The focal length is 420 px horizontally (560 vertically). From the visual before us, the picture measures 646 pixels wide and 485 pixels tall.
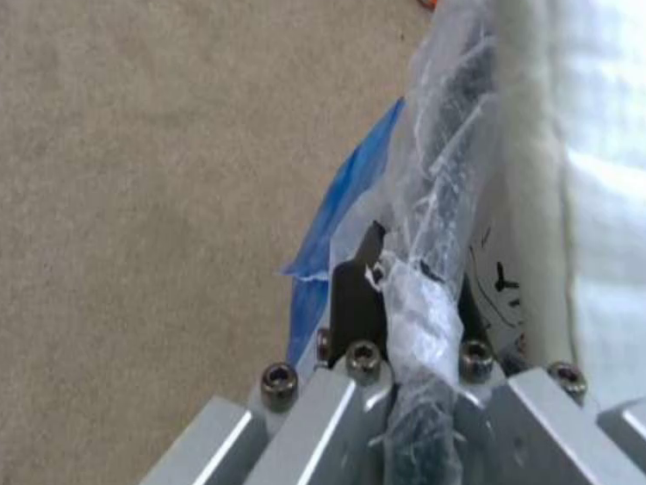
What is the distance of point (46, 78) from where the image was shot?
0.51 metres

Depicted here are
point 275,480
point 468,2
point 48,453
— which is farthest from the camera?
point 48,453

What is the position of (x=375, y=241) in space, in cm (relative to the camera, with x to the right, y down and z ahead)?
(1.7, 0.0, 12.8)

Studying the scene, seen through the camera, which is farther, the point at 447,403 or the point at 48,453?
the point at 48,453

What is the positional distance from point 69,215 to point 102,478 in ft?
0.68

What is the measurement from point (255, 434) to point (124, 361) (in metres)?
0.38

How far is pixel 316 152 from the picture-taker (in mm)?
547

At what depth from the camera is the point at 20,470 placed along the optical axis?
14.34 inches

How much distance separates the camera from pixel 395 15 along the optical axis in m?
0.68

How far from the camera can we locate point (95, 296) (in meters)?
0.43

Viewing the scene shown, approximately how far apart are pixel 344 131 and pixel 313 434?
512 mm

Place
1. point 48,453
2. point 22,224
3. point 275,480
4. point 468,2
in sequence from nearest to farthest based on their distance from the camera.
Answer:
point 275,480, point 468,2, point 48,453, point 22,224

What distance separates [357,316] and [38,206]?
1.497ft

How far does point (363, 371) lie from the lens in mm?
96

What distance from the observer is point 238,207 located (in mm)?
497

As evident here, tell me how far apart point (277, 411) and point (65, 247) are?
0.43 meters

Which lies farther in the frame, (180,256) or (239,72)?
(239,72)

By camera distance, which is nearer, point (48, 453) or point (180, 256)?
point (48, 453)

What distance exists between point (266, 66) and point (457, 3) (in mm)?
495

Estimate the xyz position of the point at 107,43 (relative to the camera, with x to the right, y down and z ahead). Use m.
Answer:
(-0.268, -0.186, 0.547)

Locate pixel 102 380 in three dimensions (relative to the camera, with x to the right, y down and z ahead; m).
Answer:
(-0.204, 0.097, 0.402)

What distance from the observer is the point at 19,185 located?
1.499 ft

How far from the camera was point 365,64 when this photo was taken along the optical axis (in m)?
0.62
